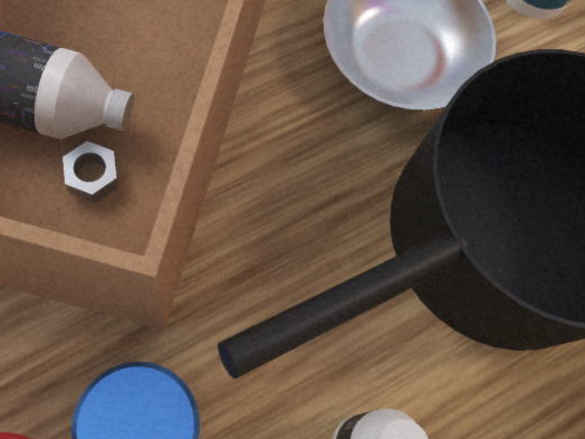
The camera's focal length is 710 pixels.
Question: distance camera the nut at <83, 159>
A. 182 cm
B. 121 cm
C. 81 cm
D. 54 cm
Answer: D

Question: Which is nearer to the camera, would you say: the bowl at <408, 32> or the can at <135, 428>?
A. the bowl
B. the can
Answer: B

Question: Does the gap between the lens and the surface at <409, 49> exceed 30 cm?
A. No
B. Yes
Answer: B

Question: Is the surface at <134, 177> nearer the camera than the surface at <220, 106>, or is it the reverse?
A. the surface at <220, 106>
B. the surface at <134, 177>
Answer: A

Question: Find the distance between the surface at <201, 48> and the camera.
A. 91 cm
B. 60 cm
Answer: B

Question: Pick the farther one: the surface at <331, 16> or the surface at <270, 337>.
A. the surface at <270, 337>
B. the surface at <331, 16>
Answer: B

Question: Can you tell if the surface at <80, 63> is more than 100 cm away from the camera?
A. No
B. Yes
Answer: A

Question: What's the straight distance from the bowl at <408, 32> over to the nut at <83, 159>?
A. 31 cm
B. 65 cm
Answer: A

